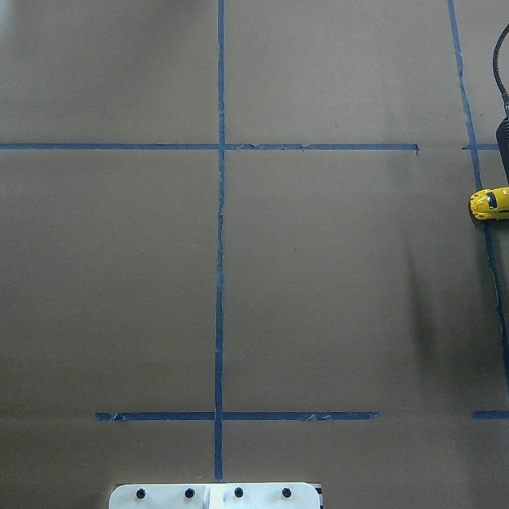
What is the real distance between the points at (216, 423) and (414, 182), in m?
0.464
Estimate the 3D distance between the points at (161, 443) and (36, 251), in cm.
32.3
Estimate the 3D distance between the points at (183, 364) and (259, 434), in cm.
13.6
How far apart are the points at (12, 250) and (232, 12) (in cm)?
53.7
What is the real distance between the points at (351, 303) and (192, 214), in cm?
26.8
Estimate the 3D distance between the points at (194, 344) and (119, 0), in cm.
60.7
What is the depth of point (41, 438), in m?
0.742
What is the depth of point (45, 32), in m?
0.973
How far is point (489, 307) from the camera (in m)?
0.814
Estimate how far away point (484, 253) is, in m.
0.838
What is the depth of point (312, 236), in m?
0.849
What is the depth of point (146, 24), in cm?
97.7
